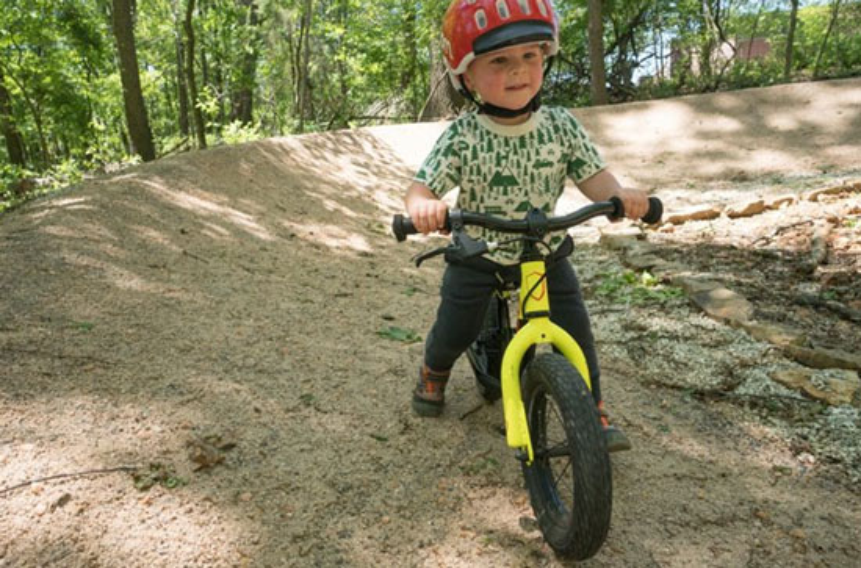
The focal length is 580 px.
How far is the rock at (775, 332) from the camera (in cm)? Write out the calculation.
Edges: (743, 322), (806, 345)
True size ≈ 39.9 cm
Apparent size = √((806 − 743)² + (345 − 322)²) = 67 px
Depth = focal length × true size / apparent size = 580 × 39.9 / 67 = 345.4 cm
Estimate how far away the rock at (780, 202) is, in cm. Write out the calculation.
Edges: (766, 207), (795, 197)
True size ≈ 31.4 cm
Apparent size = √((795 − 766)² + (207 − 197)²) = 31 px
Depth = focal length × true size / apparent size = 580 × 31.4 / 31 = 587.5 cm
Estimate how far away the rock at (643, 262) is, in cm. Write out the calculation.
Edges: (623, 263), (665, 262)
True size ≈ 37.4 cm
Apparent size = √((665 − 623)² + (263 − 262)²) = 42 px
Depth = focal length × true size / apparent size = 580 × 37.4 / 42 = 516.5 cm
